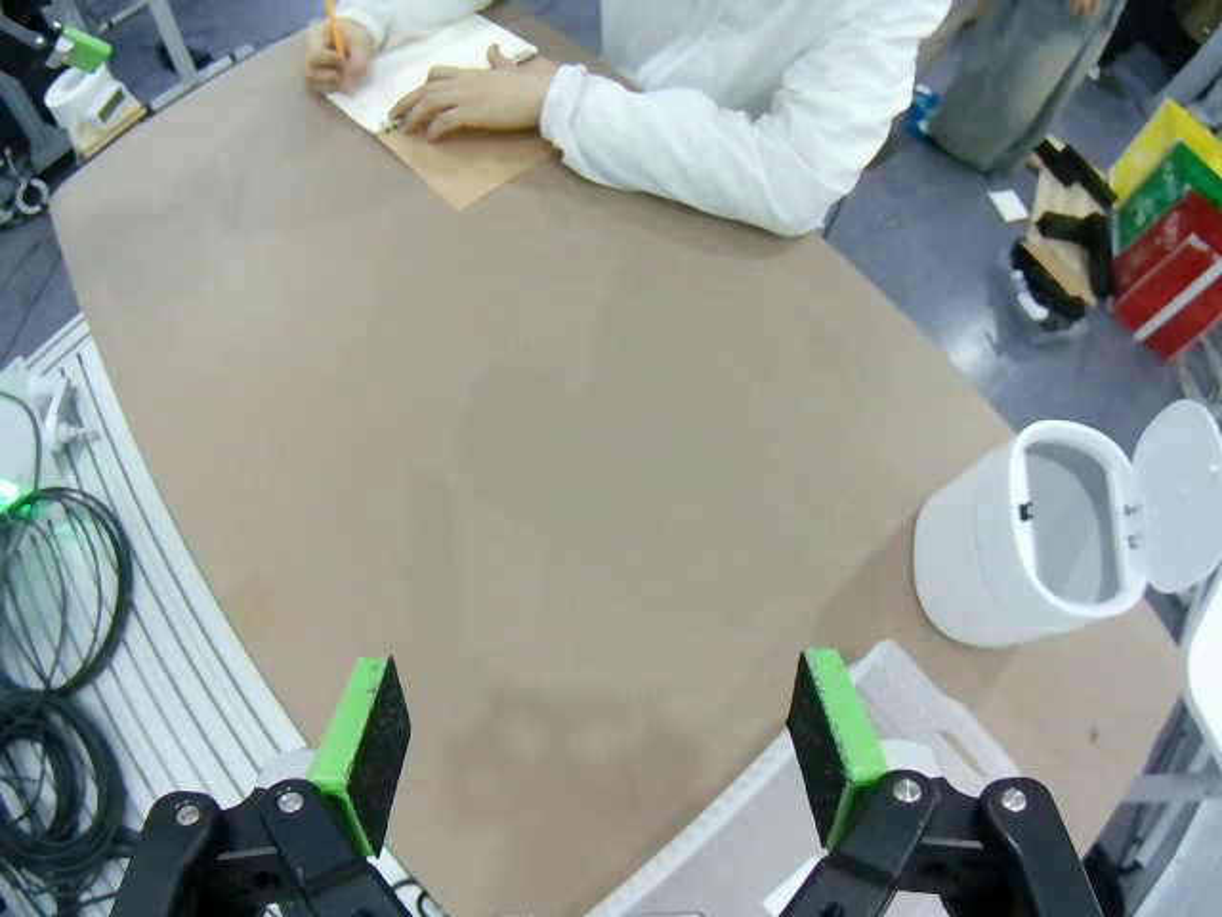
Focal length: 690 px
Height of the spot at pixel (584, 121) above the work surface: 6.0cm
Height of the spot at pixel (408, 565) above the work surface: 0.0cm
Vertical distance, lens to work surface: 47.6cm
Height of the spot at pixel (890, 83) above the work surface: 14.1cm
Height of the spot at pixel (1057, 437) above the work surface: 13.2cm
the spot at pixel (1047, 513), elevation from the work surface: 5.5cm
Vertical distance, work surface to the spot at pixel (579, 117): 6.2cm
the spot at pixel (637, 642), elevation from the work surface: 0.0cm
